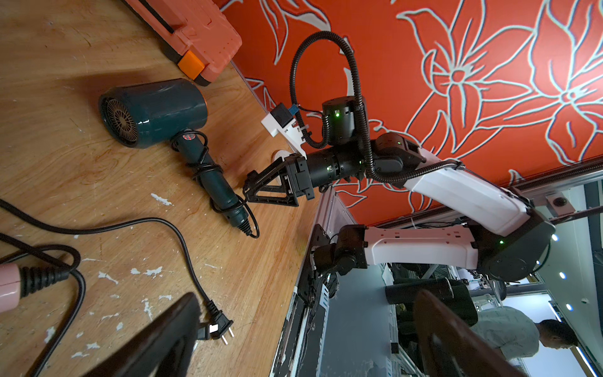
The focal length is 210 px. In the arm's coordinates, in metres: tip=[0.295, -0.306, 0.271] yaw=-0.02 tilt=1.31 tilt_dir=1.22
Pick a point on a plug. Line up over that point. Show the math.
Plug: at (219, 325)
Going straight down, the gripper lands at: (118, 340)
Offset right in the image ≈ 0.105 m
Offset up in the image ≈ 0.020 m
Image right, in the arm's axes = (cos(yaw), sin(yaw)) = (cos(-0.02), sin(-0.02)) = (1.000, -0.020)
Image up, in the arm's axes = (-sin(yaw), cos(yaw)) = (0.020, 1.000)
Move = offset right × image right + offset up × image up = 0.105 × (1.000, -0.020) + 0.020 × (0.020, 1.000) = (0.105, 0.018) m
New position = tip + move = (0.295, -0.306) + (0.105, 0.018) = (0.400, -0.288) m
Distance to move = √(0.105² + 0.018²) = 0.107 m
Lined up before the move (within 0.02 m)? 0.107 ≥ 0.02, so no
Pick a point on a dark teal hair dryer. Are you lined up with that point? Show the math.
Dark teal hair dryer: at (156, 110)
Going straight down, the gripper lands at: (118, 340)
Offset right in the image ≈ -0.083 m (measured in the arm's xy plane; from this camera angle, the point appears right of the landing spot)
Offset up in the image ≈ 0.218 m
Image right, in the arm's axes = (cos(yaw), sin(yaw)) = (cos(-0.02), sin(-0.02)) = (1.000, -0.020)
Image up, in the arm's axes = (-sin(yaw), cos(yaw)) = (0.020, 1.000)
Move = offset right × image right + offset up × image up = -0.083 × (1.000, -0.020) + 0.218 × (0.020, 1.000) = (-0.079, 0.220) m
New position = tip + move = (0.295, -0.306) + (-0.079, 0.220) = (0.216, -0.086) m
Distance to move = √((-0.079)² + 0.220²) = 0.234 m
Lined up (within 0.02 m)? 0.234 ≥ 0.02, so no
